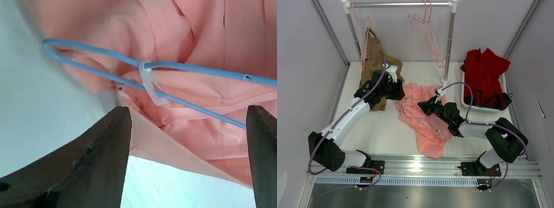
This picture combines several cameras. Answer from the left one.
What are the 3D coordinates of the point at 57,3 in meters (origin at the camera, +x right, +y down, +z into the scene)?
(-0.062, -0.078, 0.307)

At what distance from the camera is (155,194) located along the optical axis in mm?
363

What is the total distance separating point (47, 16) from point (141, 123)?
0.363ft

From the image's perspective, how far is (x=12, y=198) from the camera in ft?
0.214

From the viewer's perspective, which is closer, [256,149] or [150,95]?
[256,149]

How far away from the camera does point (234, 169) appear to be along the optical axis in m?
0.351

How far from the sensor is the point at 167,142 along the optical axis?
0.314 meters

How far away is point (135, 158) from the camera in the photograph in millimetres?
358

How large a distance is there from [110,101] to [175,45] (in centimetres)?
7.9

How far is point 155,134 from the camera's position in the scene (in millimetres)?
314

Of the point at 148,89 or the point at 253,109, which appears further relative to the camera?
the point at 148,89

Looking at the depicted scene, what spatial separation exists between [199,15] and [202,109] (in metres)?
0.077

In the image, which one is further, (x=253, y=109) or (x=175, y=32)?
(x=175, y=32)

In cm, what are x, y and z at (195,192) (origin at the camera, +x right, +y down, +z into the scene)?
(5.4, 8.2, 36.8)

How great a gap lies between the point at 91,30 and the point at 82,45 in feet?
0.047

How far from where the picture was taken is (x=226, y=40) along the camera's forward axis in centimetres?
31.7

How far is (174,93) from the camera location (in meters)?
0.305

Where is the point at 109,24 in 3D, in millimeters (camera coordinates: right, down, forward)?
(-21, -59, 293)

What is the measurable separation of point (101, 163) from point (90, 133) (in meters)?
0.014

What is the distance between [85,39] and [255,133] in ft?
0.648

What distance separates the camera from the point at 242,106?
31.9cm
